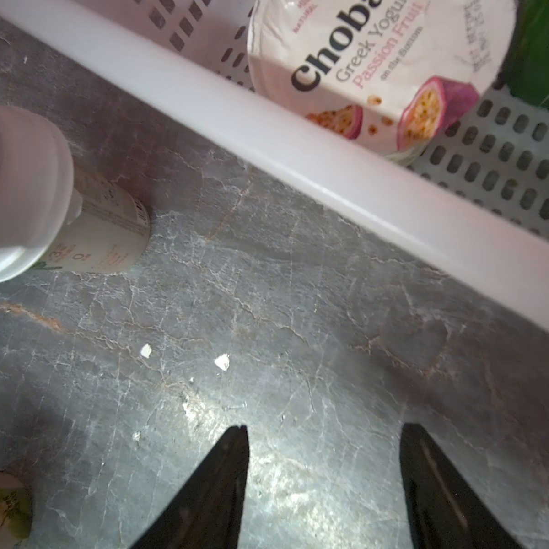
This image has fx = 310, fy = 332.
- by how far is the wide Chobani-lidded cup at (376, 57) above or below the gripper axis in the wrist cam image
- Around 10.2 centimetres up, I think.
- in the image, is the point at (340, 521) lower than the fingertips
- Yes.
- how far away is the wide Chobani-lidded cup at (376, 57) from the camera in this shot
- The wide Chobani-lidded cup at (376, 57) sits about 11.5 centimetres away.
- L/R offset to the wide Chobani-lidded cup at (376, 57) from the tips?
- Probably 2.0 centimetres right.
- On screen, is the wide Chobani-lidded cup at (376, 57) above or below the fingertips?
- In the picture, the wide Chobani-lidded cup at (376, 57) is above the fingertips.
